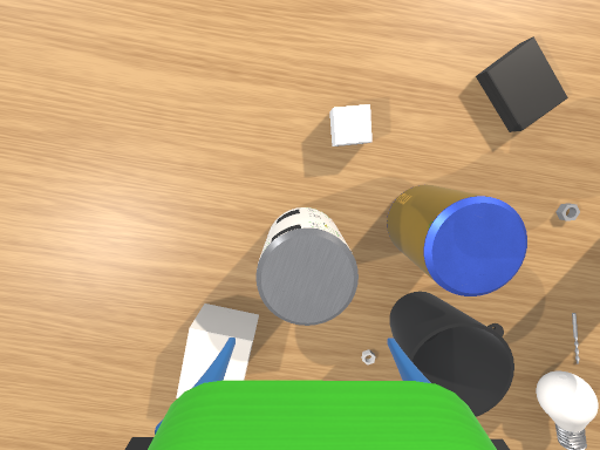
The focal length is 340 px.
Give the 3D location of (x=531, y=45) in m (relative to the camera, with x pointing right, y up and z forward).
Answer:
(0.201, 0.157, 0.298)

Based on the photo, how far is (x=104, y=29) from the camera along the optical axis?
1.019ft

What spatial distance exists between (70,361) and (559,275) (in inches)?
20.97

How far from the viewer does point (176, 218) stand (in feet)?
1.132

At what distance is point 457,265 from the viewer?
24.3cm

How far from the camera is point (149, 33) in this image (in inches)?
12.27

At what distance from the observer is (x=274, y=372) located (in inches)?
14.94

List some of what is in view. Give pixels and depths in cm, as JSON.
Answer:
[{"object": "cup", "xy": [454, 350], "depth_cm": 34.1}, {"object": "nut", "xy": [368, 360], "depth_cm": 37.6}, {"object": "can", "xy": [306, 268], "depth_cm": 24.2}, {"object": "cube", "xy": [350, 125], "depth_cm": 29.9}, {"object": "box", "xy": [212, 340], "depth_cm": 31.1}]

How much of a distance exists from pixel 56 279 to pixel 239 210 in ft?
0.671

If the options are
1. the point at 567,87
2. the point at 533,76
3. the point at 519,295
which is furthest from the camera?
the point at 519,295

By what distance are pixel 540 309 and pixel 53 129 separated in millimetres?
529

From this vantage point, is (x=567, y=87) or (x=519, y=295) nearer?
(x=567, y=87)

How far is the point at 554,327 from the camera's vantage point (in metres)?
0.374

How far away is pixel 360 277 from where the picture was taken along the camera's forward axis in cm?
36.0

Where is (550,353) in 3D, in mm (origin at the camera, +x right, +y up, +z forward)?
(277, -142, 380)

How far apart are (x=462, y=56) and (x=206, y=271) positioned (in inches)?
12.73

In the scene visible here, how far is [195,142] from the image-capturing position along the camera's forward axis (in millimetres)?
331
